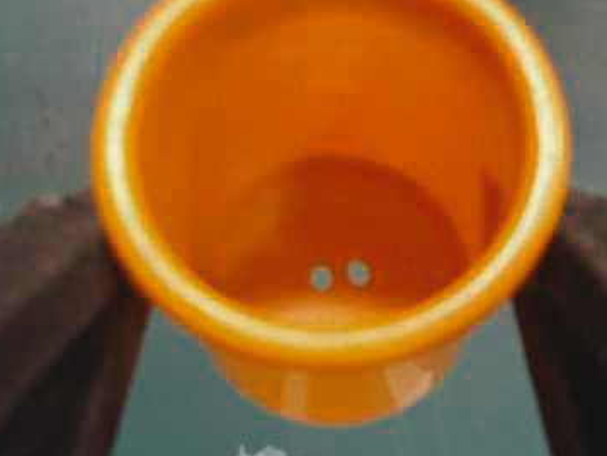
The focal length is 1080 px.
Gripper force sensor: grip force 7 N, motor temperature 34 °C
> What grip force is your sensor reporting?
My sensor reports a grip force of 7 N.
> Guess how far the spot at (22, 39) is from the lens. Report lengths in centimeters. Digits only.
27.4
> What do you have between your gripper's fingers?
An orange cup
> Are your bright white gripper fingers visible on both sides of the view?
Yes, but they're dark brown, not white.
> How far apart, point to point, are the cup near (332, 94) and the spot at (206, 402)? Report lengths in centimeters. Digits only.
11.8
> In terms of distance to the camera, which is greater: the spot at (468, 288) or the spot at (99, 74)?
spot at (99, 74)
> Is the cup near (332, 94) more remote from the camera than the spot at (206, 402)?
no
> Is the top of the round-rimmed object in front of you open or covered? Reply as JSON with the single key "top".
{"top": "open"}
